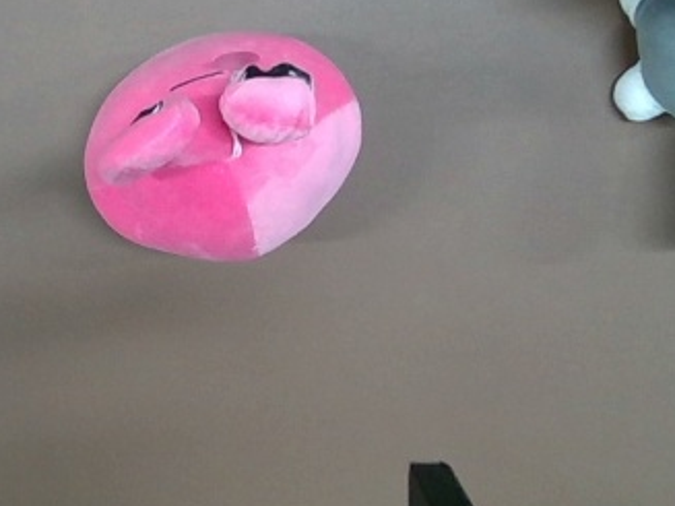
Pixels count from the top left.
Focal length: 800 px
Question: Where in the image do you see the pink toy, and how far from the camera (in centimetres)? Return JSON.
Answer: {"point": [223, 147], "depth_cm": 45.4}

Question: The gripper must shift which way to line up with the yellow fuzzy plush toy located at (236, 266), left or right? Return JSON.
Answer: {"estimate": null}

